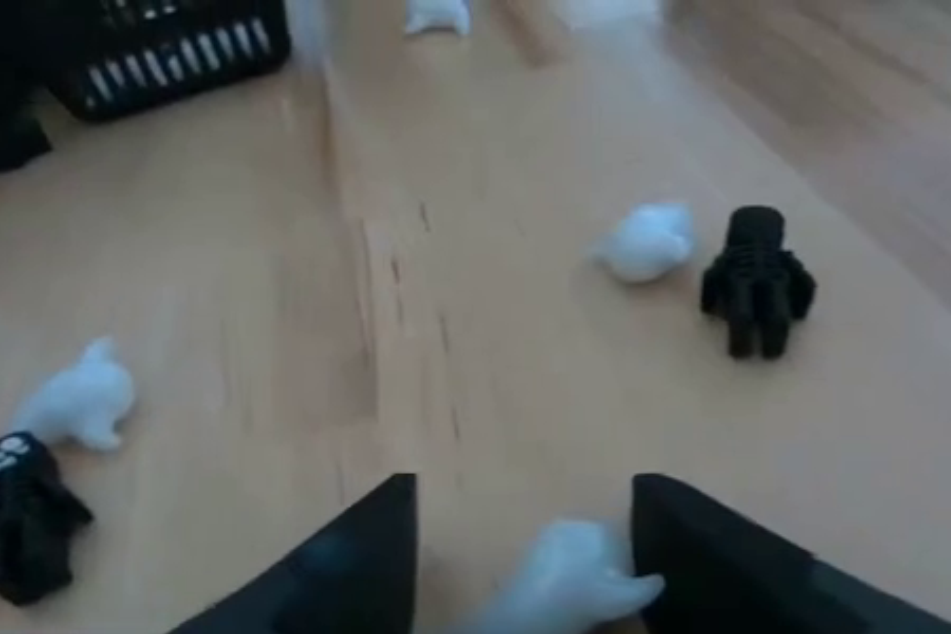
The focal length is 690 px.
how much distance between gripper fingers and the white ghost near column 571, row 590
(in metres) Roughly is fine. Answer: 0.02 m
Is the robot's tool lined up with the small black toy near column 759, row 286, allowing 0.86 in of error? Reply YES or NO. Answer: NO
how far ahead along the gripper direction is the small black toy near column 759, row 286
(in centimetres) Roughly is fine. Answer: 3 cm
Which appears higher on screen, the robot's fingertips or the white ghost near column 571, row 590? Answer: the robot's fingertips
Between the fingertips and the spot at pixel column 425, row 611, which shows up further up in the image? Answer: the fingertips
